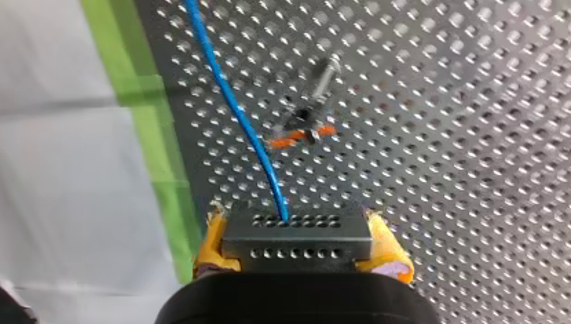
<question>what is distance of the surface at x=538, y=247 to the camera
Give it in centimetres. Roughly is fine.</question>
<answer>37 centimetres.</answer>
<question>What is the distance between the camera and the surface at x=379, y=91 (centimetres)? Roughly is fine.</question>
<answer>34 centimetres.</answer>
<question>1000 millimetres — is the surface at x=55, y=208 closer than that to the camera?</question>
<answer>Yes.</answer>
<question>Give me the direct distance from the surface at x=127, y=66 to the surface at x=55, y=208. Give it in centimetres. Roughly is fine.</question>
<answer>21 centimetres.</answer>
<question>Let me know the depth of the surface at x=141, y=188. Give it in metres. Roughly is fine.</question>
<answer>0.44 metres.</answer>
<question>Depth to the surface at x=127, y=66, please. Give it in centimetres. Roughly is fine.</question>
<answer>38 centimetres.</answer>
